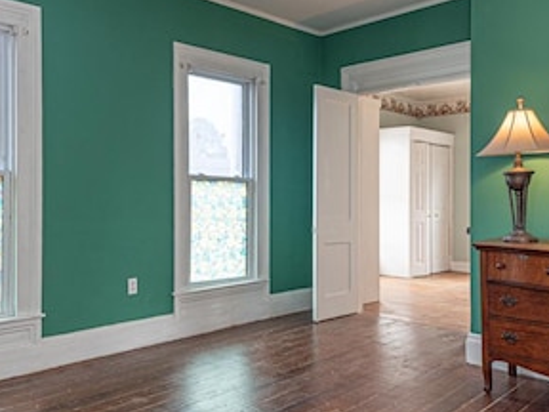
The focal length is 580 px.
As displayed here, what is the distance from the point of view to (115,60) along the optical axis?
4.12 meters

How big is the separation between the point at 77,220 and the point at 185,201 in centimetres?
92

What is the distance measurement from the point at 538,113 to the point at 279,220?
2576 millimetres

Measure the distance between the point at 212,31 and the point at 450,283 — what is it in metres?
4.77

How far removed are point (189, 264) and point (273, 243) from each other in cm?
101

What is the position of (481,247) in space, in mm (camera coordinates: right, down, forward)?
(1163, 231, 3242)

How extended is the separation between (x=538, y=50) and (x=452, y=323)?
249cm

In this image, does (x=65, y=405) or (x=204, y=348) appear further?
(x=204, y=348)

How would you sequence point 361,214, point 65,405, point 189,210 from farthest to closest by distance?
point 361,214 → point 189,210 → point 65,405

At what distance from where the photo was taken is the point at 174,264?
177 inches

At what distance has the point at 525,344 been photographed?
305cm

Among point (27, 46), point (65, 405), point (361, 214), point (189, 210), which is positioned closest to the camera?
point (65, 405)

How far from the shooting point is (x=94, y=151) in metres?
3.99

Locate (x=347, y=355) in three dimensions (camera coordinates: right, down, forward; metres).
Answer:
(0.51, 1.04, 4.00)

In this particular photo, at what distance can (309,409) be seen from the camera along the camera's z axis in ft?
9.77

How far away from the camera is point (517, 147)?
3.22m

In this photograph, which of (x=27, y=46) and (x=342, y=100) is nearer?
(x=27, y=46)

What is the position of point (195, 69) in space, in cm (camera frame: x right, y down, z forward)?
(-65, -111, 470)

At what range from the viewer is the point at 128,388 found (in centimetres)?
332

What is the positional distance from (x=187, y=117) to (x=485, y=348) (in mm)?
2745

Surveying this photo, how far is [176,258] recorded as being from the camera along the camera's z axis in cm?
450

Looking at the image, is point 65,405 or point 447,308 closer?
point 65,405

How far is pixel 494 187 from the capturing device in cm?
369
